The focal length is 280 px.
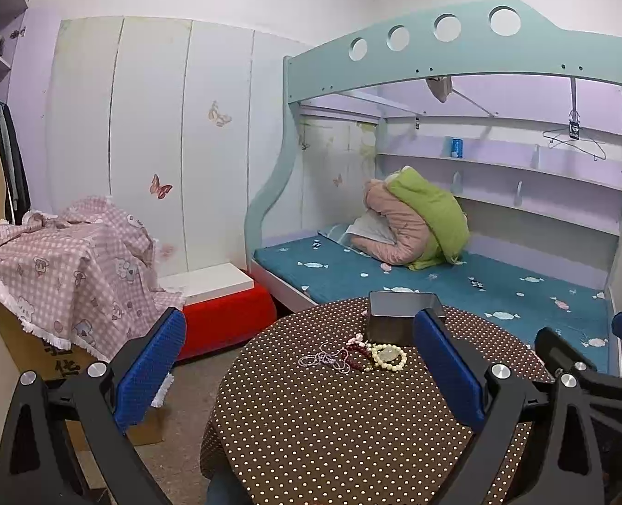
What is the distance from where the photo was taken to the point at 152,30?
37.90 inches

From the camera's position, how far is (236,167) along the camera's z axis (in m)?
1.531

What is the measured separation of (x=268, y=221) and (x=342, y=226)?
0.550 metres

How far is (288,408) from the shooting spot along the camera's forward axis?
35.6 centimetres

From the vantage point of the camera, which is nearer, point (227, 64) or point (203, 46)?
point (203, 46)

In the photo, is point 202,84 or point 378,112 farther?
point 378,112

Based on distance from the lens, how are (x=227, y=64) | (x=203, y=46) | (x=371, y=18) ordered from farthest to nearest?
(x=371, y=18) > (x=227, y=64) > (x=203, y=46)

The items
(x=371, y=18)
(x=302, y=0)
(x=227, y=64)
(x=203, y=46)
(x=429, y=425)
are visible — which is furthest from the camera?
(x=371, y=18)

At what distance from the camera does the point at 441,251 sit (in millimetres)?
1507

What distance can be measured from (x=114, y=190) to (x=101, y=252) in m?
0.667

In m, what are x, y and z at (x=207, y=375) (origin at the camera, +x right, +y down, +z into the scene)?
(-0.511, 0.629, 1.264)

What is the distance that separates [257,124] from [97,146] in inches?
36.32

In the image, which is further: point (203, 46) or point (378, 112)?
point (378, 112)

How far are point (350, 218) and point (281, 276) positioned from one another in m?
0.936

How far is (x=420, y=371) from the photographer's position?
16.60 inches

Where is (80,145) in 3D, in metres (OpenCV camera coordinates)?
(-1.123, -0.498, 0.962)

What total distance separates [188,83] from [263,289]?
1192mm

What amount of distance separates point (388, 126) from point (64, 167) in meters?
2.254

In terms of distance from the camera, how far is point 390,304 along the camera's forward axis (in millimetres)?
511

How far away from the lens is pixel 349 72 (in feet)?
3.660

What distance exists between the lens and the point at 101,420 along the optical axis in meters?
0.045

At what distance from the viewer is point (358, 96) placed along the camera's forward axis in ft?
4.570

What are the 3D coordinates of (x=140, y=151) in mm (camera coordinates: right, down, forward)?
(-863, -499, 1179)
